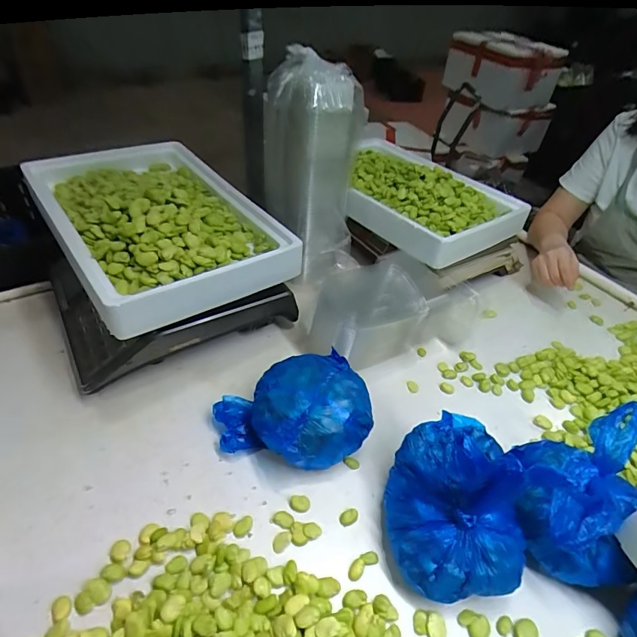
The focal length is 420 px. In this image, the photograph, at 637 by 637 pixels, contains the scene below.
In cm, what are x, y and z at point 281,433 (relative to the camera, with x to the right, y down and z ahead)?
(-4.6, 14.4, 52.5)

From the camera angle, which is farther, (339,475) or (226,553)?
(339,475)

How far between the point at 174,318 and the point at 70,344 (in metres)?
0.25

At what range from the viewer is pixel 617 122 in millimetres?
948

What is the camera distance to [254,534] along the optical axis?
0.50 meters

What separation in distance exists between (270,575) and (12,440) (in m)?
0.39

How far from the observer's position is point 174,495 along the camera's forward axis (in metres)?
0.53

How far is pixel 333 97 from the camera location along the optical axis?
2.232ft

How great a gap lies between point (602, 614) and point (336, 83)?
2.574ft

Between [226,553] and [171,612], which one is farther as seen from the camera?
[226,553]

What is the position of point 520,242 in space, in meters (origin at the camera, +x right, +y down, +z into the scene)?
(0.512, -0.194, 1.070)

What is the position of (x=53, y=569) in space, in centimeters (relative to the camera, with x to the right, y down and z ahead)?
(-29.0, 27.6, 46.2)

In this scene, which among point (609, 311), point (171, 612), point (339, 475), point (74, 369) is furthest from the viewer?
point (609, 311)

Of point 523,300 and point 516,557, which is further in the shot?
point 523,300

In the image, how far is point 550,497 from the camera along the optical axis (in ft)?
1.58

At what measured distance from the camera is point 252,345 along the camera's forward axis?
0.73 m

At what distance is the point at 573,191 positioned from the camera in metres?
1.02

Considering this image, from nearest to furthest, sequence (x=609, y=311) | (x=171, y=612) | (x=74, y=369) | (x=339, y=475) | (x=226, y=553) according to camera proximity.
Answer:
(x=171, y=612) < (x=226, y=553) < (x=339, y=475) < (x=74, y=369) < (x=609, y=311)

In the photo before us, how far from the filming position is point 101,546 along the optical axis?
0.48 meters

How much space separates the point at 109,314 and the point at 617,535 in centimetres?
62.0

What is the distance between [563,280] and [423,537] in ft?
2.00

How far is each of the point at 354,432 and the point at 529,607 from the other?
0.27 m

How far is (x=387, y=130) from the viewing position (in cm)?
245.6
